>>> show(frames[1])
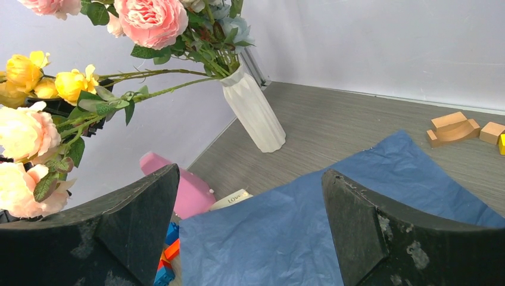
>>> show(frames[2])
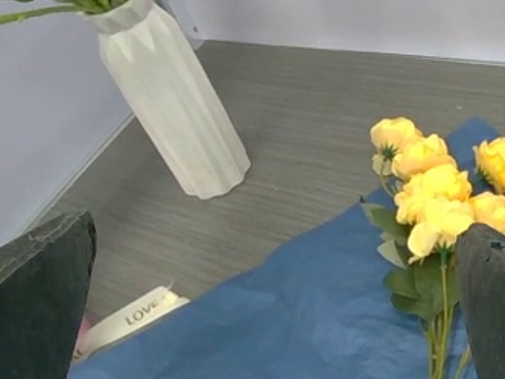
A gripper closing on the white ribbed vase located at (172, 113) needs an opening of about 8.0cm.
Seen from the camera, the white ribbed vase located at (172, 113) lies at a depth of 63.9cm.
